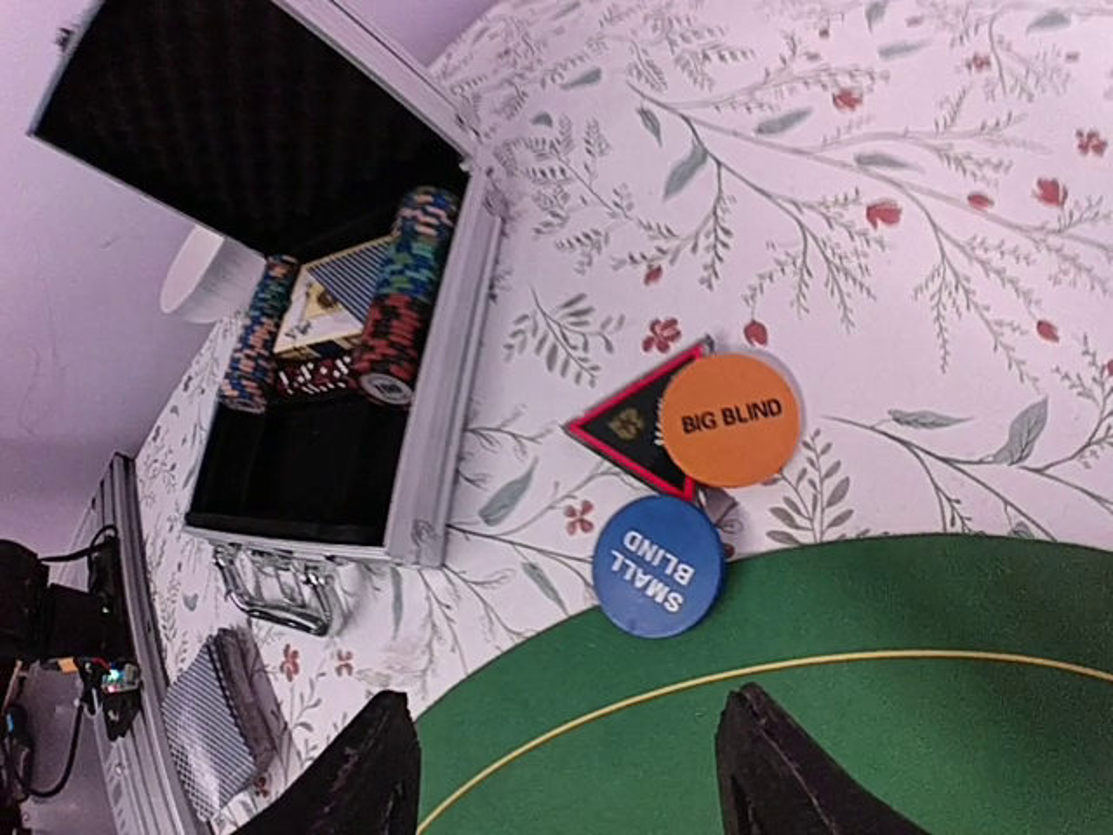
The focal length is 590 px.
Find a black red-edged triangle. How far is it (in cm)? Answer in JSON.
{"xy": [619, 430], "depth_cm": 21.6}
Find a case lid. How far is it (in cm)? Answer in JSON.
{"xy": [214, 105], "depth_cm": 25.7}
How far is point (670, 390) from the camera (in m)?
0.204
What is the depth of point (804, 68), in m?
0.251
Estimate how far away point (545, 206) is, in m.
0.304
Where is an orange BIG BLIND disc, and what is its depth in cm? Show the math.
Position in the image: (727, 407)
Endpoints: (659, 420), (799, 420)
Size in pixels = 799 - 659 = 140 px
Physical size ≈ 4.8 cm
Depth = focal length * physical size / size in pixels = 590 * 4.8 / 140 = 20.2 cm
